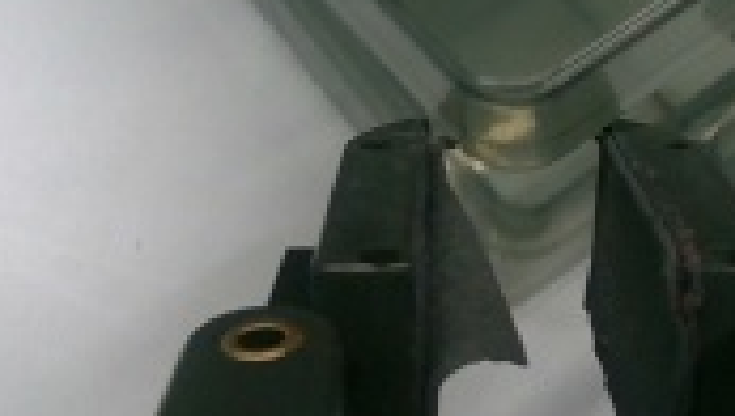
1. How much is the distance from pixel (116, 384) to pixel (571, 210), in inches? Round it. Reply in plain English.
The vector from pixel (116, 384) to pixel (571, 210) has a length of 3 inches.
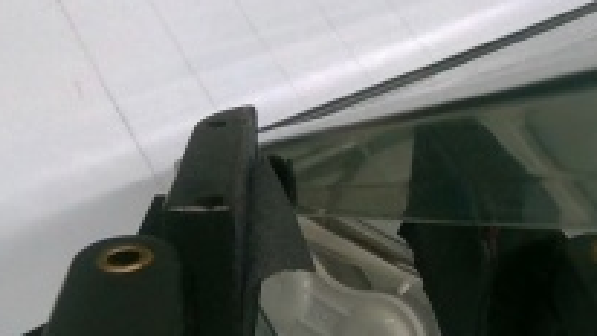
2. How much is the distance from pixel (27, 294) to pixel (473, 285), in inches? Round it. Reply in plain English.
The vector from pixel (27, 294) to pixel (473, 285) has a length of 5 inches.
